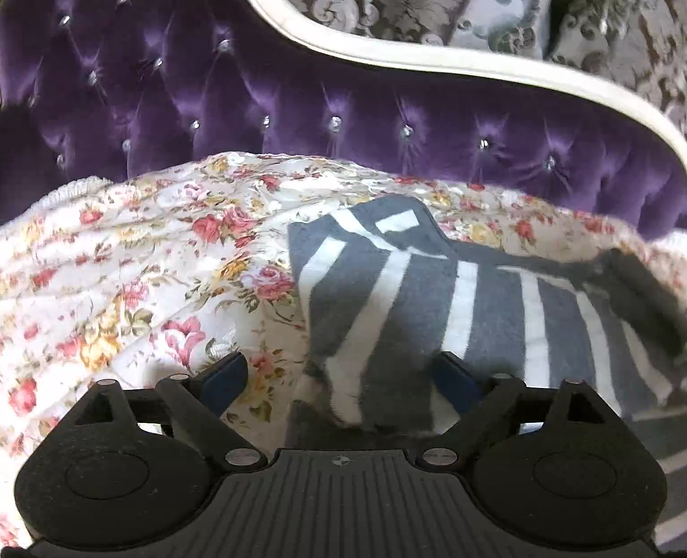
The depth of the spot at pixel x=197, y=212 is 0.25 metres.
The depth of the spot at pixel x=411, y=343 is 0.15 metres.
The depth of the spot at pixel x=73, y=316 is 0.15 metres.
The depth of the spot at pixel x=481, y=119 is 0.35 metres.
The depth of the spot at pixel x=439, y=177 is 0.39 metres.
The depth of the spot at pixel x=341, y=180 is 0.33 metres.
